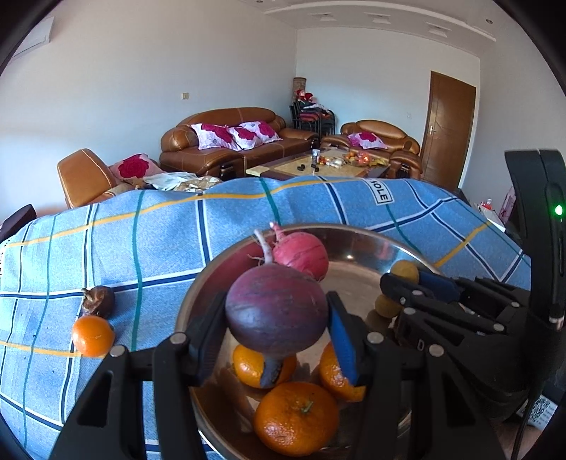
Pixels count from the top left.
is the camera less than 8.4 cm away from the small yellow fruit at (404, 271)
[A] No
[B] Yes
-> A
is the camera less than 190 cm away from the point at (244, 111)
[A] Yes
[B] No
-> B
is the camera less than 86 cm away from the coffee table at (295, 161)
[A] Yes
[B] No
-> B
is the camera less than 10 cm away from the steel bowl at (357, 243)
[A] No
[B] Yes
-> A
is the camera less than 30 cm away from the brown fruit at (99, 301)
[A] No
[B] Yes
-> B
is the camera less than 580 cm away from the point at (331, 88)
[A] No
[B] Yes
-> B
